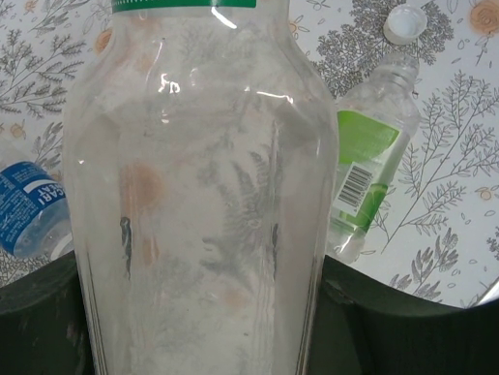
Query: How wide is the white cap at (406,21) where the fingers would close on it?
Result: 3.7 cm
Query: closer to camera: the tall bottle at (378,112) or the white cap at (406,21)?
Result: the tall bottle
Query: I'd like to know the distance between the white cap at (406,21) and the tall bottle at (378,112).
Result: 12.1 cm
